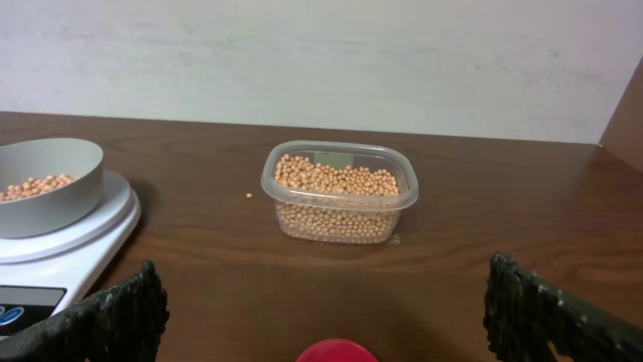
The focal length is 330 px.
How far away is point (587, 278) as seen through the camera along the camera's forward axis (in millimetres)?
326

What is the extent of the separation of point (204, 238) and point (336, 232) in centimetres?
14.0

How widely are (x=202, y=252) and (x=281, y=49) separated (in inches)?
14.38

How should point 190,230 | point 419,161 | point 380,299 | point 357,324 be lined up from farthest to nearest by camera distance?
point 419,161 > point 190,230 > point 380,299 > point 357,324

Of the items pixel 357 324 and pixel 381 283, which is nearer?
pixel 357 324

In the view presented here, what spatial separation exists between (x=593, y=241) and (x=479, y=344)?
0.756ft

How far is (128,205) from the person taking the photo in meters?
0.337

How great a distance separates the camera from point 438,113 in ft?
1.978

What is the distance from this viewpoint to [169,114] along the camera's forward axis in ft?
1.963

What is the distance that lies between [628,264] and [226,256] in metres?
0.425

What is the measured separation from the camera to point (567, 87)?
580 mm

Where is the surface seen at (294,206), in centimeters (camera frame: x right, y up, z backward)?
(-2.3, -2.6, -31.7)

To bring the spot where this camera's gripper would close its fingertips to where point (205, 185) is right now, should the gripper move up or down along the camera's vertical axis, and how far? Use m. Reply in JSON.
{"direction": "up", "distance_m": 0.027}

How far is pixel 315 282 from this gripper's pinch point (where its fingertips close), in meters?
0.220

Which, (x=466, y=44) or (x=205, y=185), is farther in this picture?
(x=466, y=44)

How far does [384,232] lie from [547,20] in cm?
47.5

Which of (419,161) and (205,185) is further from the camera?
(419,161)

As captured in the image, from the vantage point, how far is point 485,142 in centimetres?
60.6

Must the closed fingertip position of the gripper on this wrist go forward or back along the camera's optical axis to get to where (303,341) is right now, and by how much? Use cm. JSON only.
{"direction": "forward", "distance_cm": 16.0}

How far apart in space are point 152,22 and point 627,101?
2.734 feet

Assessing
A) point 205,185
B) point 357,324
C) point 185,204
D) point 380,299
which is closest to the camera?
point 357,324

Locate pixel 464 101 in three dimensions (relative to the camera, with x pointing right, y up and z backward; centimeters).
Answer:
(26.6, 14.2, -59.1)

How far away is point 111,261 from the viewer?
1.025 ft

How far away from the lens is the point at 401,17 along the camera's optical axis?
520 mm

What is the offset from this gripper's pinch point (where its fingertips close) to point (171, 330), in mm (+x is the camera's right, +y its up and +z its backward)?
(-116, -85, -162)

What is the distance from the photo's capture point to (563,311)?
0.208 ft

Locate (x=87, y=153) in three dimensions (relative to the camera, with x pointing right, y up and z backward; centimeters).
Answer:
(-23.6, 2.7, -33.1)
